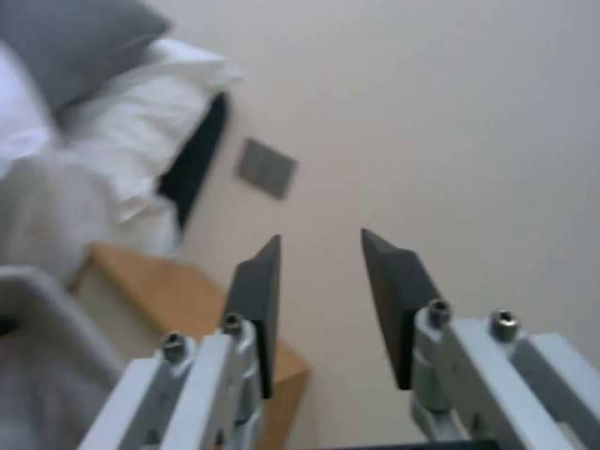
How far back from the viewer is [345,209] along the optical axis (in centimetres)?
76.1

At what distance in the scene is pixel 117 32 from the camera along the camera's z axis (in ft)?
2.295

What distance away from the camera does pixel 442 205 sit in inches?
26.93

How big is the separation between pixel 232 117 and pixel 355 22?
0.410 meters

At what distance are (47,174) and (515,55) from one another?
0.903 metres

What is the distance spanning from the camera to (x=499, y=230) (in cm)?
63.6

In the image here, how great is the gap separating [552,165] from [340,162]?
0.451m

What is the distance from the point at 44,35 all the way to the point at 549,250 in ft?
3.566

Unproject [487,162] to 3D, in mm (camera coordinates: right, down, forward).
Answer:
(414, -107, 664)

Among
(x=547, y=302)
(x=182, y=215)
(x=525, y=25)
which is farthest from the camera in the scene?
(x=182, y=215)

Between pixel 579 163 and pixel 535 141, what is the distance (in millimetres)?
82

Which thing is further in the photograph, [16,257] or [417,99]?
[417,99]

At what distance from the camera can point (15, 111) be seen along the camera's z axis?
388mm

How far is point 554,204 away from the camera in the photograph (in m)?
0.608

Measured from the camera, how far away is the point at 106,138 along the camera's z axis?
0.710 m

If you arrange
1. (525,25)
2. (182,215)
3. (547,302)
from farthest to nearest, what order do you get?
(182,215) → (525,25) → (547,302)

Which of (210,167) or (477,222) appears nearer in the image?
(477,222)

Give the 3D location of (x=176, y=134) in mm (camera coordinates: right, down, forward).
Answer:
(-332, -188, 815)

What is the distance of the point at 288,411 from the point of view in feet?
2.176

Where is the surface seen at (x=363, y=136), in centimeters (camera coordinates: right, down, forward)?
(16.2, -17.4, 77.6)

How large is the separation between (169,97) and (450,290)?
0.767 meters

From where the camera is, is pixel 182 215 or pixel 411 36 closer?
pixel 411 36

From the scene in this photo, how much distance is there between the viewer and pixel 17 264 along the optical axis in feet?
1.492
